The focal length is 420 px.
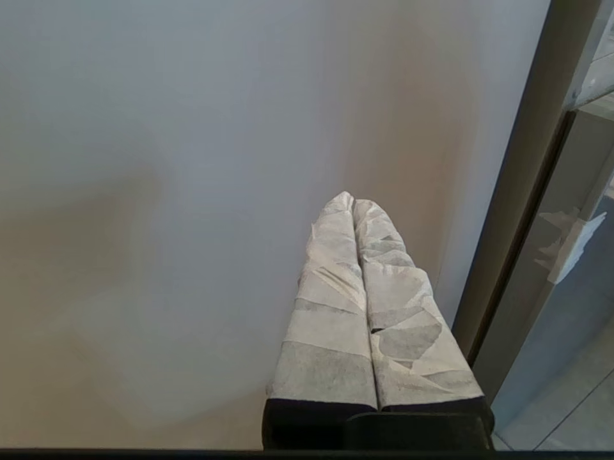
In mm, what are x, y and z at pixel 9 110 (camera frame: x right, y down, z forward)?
(-119, -48, 168)

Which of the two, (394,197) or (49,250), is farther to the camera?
(394,197)

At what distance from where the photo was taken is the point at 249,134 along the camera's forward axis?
24.0 cm

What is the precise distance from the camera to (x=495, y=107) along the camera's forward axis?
0.381m

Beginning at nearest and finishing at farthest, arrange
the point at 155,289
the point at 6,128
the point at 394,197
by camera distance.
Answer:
the point at 6,128 → the point at 155,289 → the point at 394,197

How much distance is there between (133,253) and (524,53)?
361 mm

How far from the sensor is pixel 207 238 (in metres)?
0.260

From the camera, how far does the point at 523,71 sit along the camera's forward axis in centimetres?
37.9

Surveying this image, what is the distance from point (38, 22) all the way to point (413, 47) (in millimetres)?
218

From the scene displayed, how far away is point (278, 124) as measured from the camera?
0.249 metres

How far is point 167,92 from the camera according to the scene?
0.202m

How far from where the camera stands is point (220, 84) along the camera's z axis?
0.215m

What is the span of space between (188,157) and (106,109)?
0.155ft

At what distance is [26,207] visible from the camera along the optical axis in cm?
19.0

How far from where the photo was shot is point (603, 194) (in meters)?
0.405

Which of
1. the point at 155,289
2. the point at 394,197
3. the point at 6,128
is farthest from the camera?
the point at 394,197

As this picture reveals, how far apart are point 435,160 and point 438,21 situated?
0.120m

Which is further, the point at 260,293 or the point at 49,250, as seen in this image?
the point at 260,293

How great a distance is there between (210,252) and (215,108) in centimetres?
9.2

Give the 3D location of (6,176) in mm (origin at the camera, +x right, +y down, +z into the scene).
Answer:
(-128, -23, 179)

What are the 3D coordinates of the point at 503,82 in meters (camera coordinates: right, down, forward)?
(0.175, -0.132, 0.368)

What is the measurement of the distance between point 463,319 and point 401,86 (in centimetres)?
44.9
